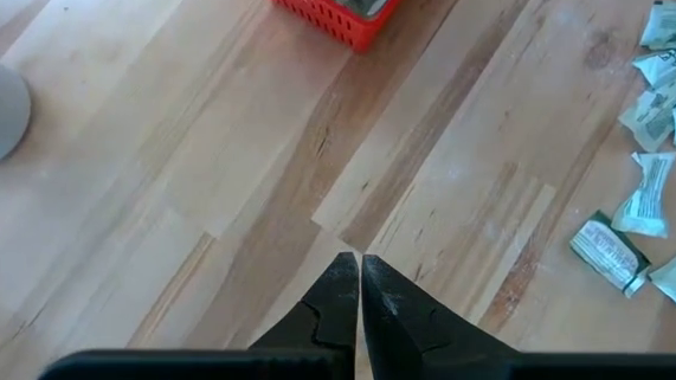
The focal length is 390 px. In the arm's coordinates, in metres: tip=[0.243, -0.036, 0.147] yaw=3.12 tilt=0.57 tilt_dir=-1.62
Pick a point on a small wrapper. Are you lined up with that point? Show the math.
Small wrapper: pixel (602, 245)
Going straight down, the gripper lands at: (340, 285)
Error right in the image ≈ 0.175 m
Error up in the image ≈ 0.025 m
Image right, in the arm's axes = (cos(yaw), sin(yaw)) = (cos(3.12), sin(3.12)) = (-1.000, 0.022)
Image up, in the arm's axes = (-sin(yaw), cos(yaw)) = (-0.022, -1.000)
Move = error right · image right + error up · image up = 0.175 · (-1.000, 0.022) + 0.025 · (-0.022, -1.000) = (-0.176, -0.021) m
New position = tip + move = (0.243, -0.036) + (-0.176, -0.021) = (0.067, -0.057) m
Distance to move = √((-0.176)² + (-0.021)²) = 0.177 m
Lined up (within 0.02 m)? 0.177 ≥ 0.02, so no
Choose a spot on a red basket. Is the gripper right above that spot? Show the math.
Red basket: pixel (354, 29)
Going straight down, the gripper lands at: (340, 285)
Error right in the image ≈ 0.009 m
Error up in the image ≈ 0.164 m
Image right, in the arm's axes = (cos(yaw), sin(yaw)) = (cos(3.12), sin(3.12)) = (-1.000, 0.022)
Image up, in the arm's axes = (-sin(yaw), cos(yaw)) = (-0.022, -1.000)
Move = error right · image right + error up · image up = 0.009 · (-1.000, 0.022) + 0.164 · (-0.022, -1.000) = (-0.013, -0.164) m
New position = tip + move = (0.243, -0.036) + (-0.013, -0.164) = (0.230, -0.200) m
Distance to move = √((-0.013)² + (-0.164)²) = 0.165 m
Lined up (within 0.02 m)? 0.165 ≥ 0.02, so no
